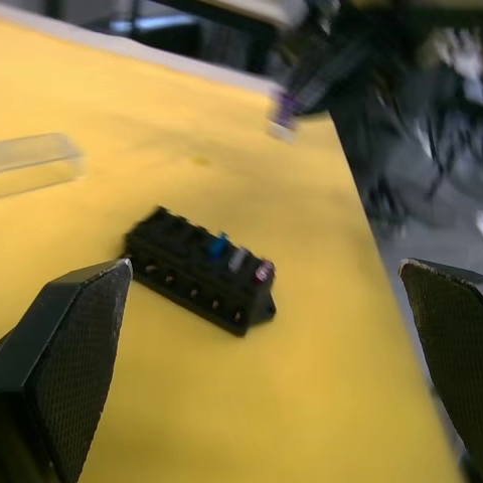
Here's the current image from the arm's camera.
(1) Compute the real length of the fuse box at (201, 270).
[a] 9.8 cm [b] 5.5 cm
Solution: a
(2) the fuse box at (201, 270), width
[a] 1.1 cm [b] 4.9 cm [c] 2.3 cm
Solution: b
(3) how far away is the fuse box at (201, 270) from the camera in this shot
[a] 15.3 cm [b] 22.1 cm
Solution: b
